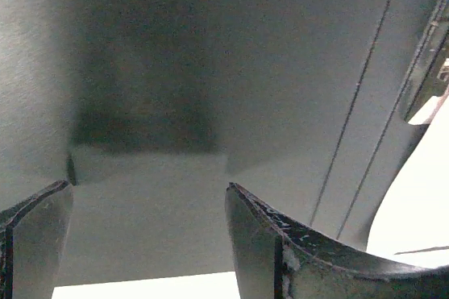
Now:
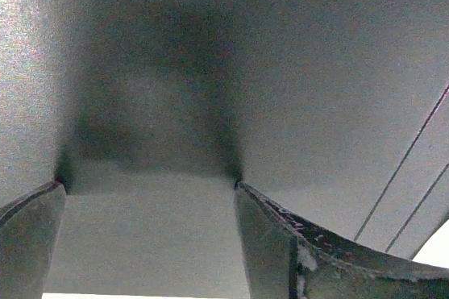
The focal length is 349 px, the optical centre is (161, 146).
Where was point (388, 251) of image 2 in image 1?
[354, 204]
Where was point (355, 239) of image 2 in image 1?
[321, 197]
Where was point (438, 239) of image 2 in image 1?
[399, 186]
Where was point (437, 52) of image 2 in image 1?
[358, 3]
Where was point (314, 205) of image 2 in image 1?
[274, 167]
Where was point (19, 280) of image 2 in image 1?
on the gripper
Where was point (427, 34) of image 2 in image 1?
out of view
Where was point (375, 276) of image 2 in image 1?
on the gripper
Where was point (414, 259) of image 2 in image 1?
[381, 208]
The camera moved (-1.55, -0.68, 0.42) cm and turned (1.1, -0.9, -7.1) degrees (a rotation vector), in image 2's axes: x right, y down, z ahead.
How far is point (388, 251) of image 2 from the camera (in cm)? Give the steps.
In image 1: (354, 204)
Lens distortion: small
With the camera's turn undone = (354, 204) rotated by (-1.1, 0.9, 7.1) degrees = (353, 236)
Disparity in x = 353 - 388 = -35 px
Pixels from centre = 353 - 161 = 192 px
Depth = (focal length × move right - pixels from centre × move ahead) / disparity = (349 × (-1.55) - 192 × 0.42) / (-35) = (-540.95 - 80.64) / (-35) = -621.59 / (-35) = 17.8 cm
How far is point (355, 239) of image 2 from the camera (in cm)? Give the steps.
In image 1: (321, 197)
Lens distortion: small
With the camera's turn undone = (321, 197) rotated by (-1.1, 0.9, 7.1) degrees = (320, 224)
Disparity in x = 320 - 355 = -35 px
Pixels from centre = 320 - 161 = 159 px
Depth = (focal length × move right - pixels from centre × move ahead) / disparity = (349 × (-1.55) - 159 × 0.42) / (-35) = (-540.95 - 66.78) / (-35) = -607.73 / (-35) = 17.4 cm
